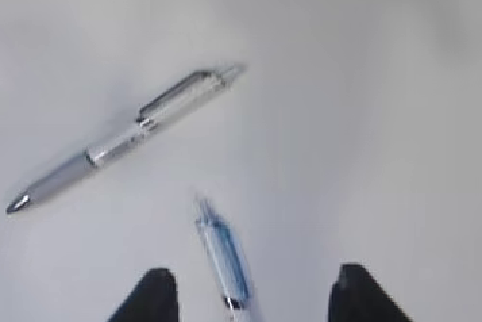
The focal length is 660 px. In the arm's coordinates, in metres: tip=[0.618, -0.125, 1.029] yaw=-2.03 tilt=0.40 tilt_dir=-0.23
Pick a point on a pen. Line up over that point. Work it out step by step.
Pen: at (218, 240)
Spot straight below the gripper: (282, 177)
Error right in the image: about -0.034 m
Error up in the image: about -0.032 m
Image right, in the arm's axes = (cos(yaw), sin(yaw)) = (cos(-2.03), sin(-2.03)) = (-0.443, -0.896)
Image up, in the arm's axes = (-sin(yaw), cos(yaw)) = (0.896, -0.443)
Move = error right * image right + error up * image up = -0.034 * (-0.443, -0.896) + (-0.032) * (0.896, -0.443) = (-0.014, 0.045) m
New position = tip + move = (0.618, -0.125) + (-0.014, 0.045) = (0.604, -0.080) m
Length of the move = sqrt((-0.014)^2 + 0.045^2) = 0.047 m
Lined up before the move (within 0.02 m)? 0.047 >= 0.02, so no
